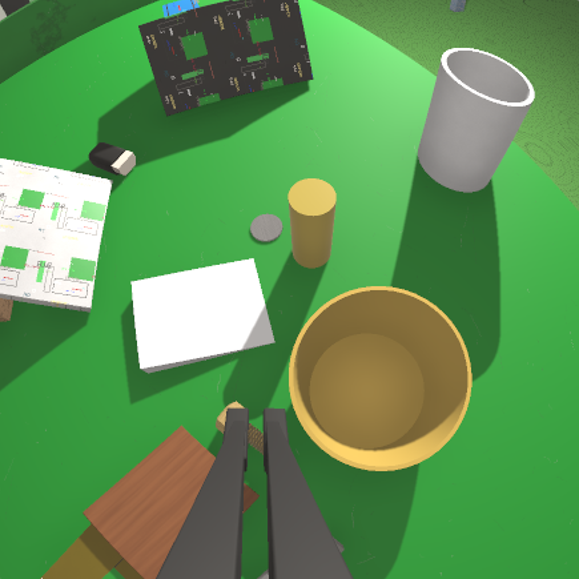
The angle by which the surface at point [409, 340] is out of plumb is 15°.
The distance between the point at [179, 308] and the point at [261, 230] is 8.8 centimetres.
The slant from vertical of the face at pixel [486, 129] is 1°.
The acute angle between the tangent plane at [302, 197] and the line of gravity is 90°.
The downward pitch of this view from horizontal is 66°.
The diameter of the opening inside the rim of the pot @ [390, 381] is 9.6 centimetres.
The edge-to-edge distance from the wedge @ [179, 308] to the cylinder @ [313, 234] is 3.0 centimetres.
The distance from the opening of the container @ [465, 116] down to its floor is 9.9 centimetres.
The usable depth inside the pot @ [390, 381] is 5.3 centimetres.
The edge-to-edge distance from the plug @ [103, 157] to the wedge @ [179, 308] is 12.4 centimetres.
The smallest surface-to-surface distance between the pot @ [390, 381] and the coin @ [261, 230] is 8.9 centimetres.
